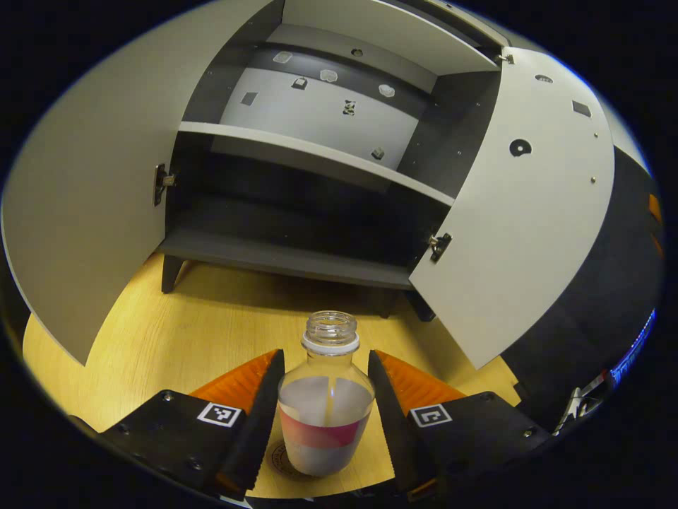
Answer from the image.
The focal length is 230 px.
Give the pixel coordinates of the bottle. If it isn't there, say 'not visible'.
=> (x=326, y=399)
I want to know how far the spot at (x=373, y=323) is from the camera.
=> In camera coordinates, the spot at (x=373, y=323) has a depth of 44.5cm.
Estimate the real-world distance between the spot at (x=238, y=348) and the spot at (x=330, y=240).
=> A string stretched from the spot at (x=238, y=348) to the spot at (x=330, y=240) would measure 28.6cm.
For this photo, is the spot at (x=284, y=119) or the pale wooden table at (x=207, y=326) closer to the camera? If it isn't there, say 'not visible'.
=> Looking at the spot at (x=284, y=119) and the pale wooden table at (x=207, y=326), what sits nearer the lens is the pale wooden table at (x=207, y=326).
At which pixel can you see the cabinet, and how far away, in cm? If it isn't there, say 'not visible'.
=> (x=299, y=254), 36.5cm
